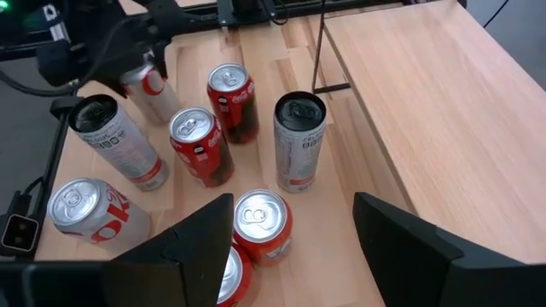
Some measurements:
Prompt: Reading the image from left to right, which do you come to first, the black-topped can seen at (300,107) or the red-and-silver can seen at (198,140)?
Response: the red-and-silver can

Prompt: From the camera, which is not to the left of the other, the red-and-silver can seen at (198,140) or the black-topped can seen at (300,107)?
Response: the black-topped can

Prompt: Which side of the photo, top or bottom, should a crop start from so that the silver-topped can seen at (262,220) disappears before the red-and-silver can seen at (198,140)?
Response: bottom

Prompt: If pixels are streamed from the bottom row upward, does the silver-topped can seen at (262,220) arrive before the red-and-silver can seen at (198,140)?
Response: yes

